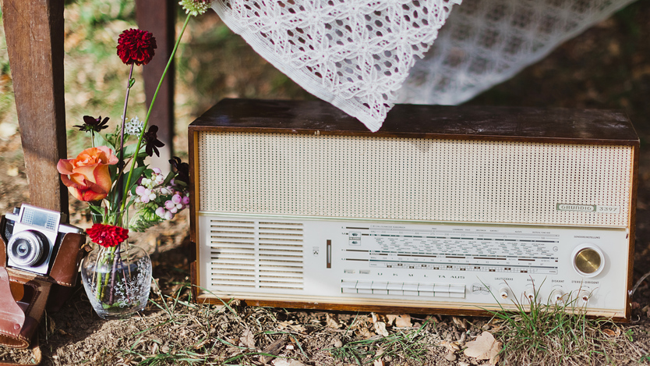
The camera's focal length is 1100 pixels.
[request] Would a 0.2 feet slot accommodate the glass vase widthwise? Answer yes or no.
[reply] no
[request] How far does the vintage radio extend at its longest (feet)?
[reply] I make the vintage radio about 1.8 feet.
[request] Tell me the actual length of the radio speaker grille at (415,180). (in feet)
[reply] It measures roughly 1.8 feet.
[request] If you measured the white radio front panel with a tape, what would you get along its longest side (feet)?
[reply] That's around 1.8 feet.
